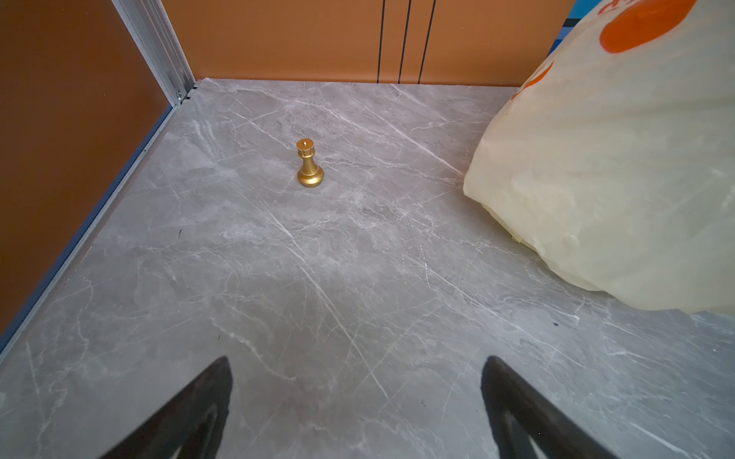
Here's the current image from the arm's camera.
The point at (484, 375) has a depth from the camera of 3 inches.
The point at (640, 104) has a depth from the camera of 5 inches.
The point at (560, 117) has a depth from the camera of 7 inches.
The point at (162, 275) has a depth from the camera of 9 inches.
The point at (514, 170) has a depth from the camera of 8 inches.
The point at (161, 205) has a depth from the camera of 11 inches.
